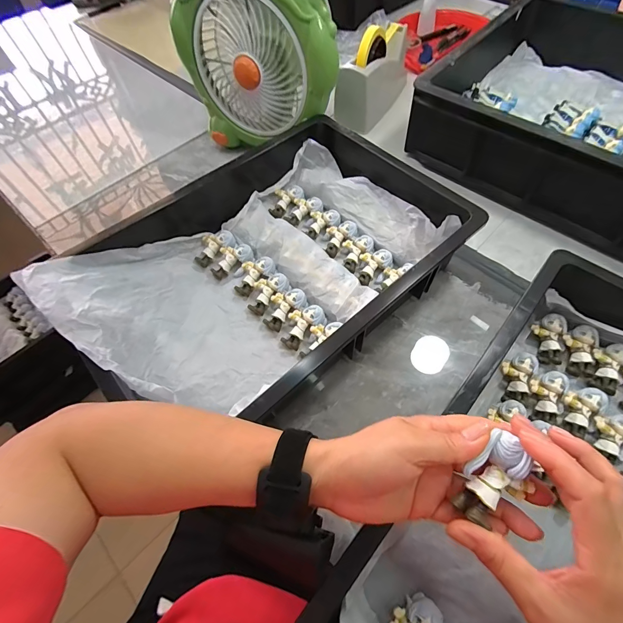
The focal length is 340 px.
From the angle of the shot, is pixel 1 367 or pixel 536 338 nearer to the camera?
pixel 536 338

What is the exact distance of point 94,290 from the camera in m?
0.404

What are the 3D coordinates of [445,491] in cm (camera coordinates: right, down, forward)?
(9.5, 12.7, 22.7)

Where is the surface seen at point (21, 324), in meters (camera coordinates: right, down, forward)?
(-1.240, 0.062, 1.506)

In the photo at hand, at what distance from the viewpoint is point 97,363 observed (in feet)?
1.106

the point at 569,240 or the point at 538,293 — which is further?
the point at 569,240

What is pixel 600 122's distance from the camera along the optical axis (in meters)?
0.522

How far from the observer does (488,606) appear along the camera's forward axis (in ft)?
0.919

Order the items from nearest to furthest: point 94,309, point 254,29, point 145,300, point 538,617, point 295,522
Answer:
point 538,617 → point 295,522 → point 94,309 → point 145,300 → point 254,29

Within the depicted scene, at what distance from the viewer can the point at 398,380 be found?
0.395 meters

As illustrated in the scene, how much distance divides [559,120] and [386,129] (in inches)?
11.23

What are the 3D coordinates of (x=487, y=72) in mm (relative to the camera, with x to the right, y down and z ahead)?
(342, -461, 650)

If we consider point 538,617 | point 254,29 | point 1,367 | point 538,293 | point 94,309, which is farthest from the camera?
point 1,367

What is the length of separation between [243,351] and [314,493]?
0.230 meters

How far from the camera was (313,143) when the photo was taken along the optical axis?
1.674ft

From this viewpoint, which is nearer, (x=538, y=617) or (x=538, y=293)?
(x=538, y=617)

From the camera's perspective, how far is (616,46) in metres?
0.585

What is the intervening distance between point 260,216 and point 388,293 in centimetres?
24.7

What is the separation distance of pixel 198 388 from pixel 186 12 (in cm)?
50.9

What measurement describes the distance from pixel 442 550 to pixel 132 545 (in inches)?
44.05

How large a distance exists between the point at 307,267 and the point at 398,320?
0.141 meters

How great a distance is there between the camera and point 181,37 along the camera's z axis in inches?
20.29

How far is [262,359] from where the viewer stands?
410 mm
